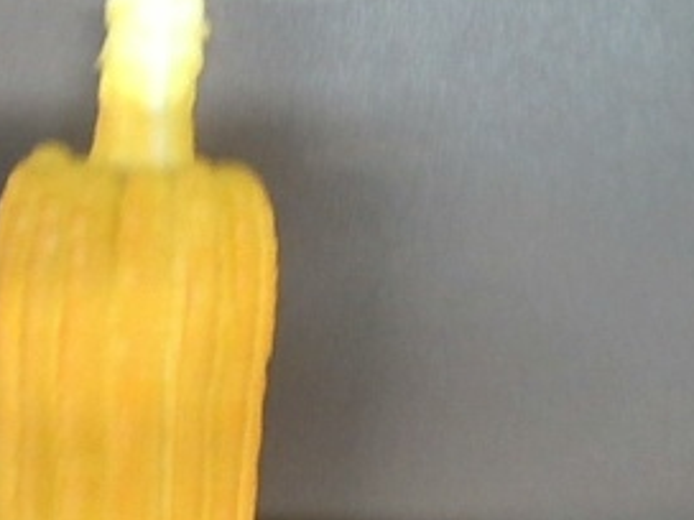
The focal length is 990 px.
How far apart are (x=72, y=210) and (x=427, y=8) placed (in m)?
0.08

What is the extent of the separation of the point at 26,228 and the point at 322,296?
6.3 centimetres

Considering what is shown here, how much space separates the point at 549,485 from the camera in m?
0.20

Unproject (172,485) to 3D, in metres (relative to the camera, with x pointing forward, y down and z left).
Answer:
(0.156, 0.036, 0.028)

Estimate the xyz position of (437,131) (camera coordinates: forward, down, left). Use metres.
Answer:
(0.191, -0.024, -0.016)

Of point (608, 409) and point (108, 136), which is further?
point (608, 409)

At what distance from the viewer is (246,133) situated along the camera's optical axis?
0.617 feet

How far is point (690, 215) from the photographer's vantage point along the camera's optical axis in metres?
0.20

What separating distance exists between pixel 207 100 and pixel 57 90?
0.03m

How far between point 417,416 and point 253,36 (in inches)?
3.17

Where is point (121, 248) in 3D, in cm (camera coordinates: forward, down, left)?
(15.0, -0.2, 3.5)

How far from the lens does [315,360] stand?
0.20 meters

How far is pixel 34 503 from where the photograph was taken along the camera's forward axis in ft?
0.51

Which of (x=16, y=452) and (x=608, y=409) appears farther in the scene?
(x=608, y=409)

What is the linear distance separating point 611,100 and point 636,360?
0.05m

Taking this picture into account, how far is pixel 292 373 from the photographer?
0.645 ft

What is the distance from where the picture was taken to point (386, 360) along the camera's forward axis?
0.20 metres

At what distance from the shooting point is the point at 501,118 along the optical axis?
0.628ft

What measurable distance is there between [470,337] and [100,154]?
0.08 meters

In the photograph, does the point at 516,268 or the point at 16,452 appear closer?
the point at 16,452

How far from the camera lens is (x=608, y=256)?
0.20m
